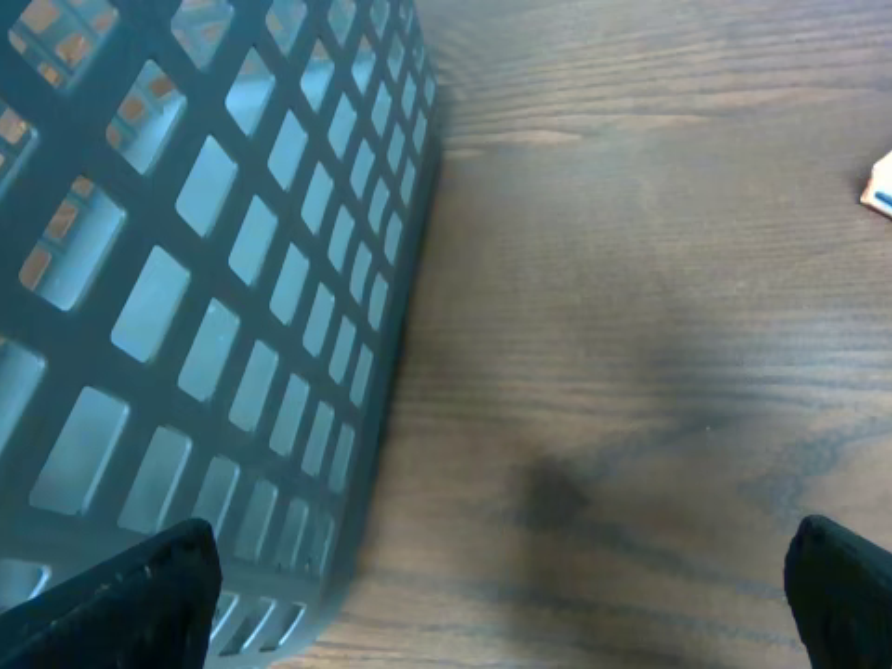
Where do I need to move, side to side and up and down, to be pointing at the grey basket @ (170,160) (centimeters)? Say it as you would aloud.
Answer: seven centimetres left, five centimetres up
How far away does the grey basket @ (170,160) sit from the point where this was shot (centimeters)? Say it as you would aloud.
Answer: thirteen centimetres
